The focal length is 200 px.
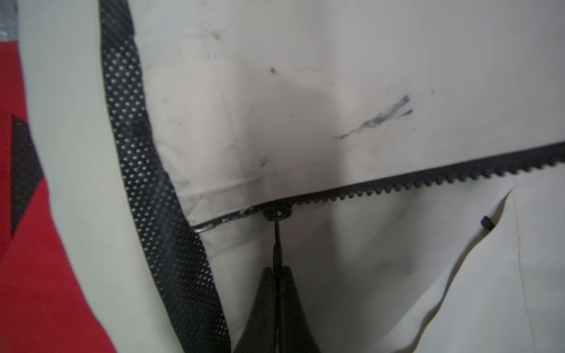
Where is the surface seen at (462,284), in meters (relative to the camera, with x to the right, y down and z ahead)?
(0.153, 0.087, 0.163)

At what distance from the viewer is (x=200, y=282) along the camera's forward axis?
0.333 ft

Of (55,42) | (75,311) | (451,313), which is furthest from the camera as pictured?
(451,313)

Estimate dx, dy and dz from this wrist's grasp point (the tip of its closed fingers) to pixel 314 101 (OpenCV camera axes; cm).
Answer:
(1.3, -7.6, -1.9)

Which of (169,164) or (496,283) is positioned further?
(496,283)

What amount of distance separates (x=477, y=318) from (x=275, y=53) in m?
0.24

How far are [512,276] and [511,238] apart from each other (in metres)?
0.03

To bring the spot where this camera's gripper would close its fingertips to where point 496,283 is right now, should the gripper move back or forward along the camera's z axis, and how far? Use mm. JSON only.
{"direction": "forward", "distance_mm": 71}

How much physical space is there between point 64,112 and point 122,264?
5.9 cm

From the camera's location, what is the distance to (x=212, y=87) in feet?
0.23

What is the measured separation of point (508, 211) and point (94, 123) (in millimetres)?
278

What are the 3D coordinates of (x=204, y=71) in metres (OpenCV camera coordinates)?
(-0.026, -0.033, 0.070)

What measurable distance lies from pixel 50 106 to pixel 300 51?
0.285 ft

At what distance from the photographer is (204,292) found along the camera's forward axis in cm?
10.4

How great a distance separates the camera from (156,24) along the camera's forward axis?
0.221ft

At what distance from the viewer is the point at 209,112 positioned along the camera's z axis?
2.89 inches

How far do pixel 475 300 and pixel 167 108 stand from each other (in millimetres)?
255

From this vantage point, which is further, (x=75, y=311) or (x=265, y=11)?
(x=75, y=311)

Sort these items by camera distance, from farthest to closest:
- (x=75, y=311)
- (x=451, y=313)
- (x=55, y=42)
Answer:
1. (x=451, y=313)
2. (x=75, y=311)
3. (x=55, y=42)

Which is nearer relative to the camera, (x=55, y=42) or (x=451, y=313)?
(x=55, y=42)

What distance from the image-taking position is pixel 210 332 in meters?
0.11

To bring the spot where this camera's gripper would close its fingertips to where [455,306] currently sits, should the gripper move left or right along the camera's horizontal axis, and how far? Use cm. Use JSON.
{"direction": "right", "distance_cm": 14.5}

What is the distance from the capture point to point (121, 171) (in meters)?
0.07

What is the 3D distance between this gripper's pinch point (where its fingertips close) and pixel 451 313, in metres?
0.17

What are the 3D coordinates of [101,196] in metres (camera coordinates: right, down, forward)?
(-0.065, 0.009, 0.073)

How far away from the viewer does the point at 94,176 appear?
71 mm

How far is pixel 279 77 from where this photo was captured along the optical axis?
0.247 ft
